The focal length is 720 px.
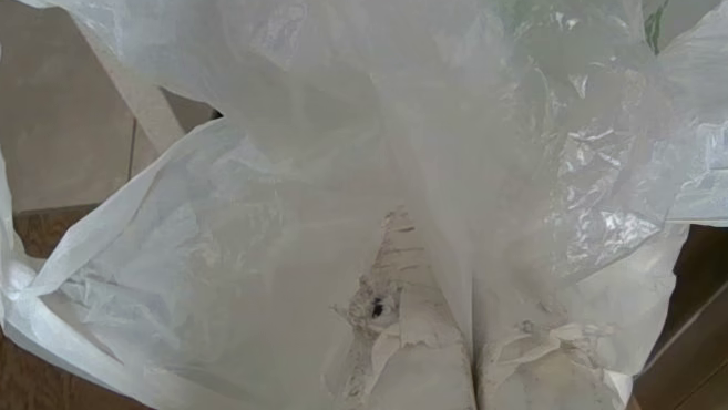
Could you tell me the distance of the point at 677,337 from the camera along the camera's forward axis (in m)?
0.598

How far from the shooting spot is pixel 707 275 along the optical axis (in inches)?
20.69

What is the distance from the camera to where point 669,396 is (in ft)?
2.120

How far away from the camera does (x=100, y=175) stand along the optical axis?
2.929 ft

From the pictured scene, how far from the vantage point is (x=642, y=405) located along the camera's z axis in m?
0.691

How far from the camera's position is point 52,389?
2.483ft

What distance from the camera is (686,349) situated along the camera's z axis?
0.596m
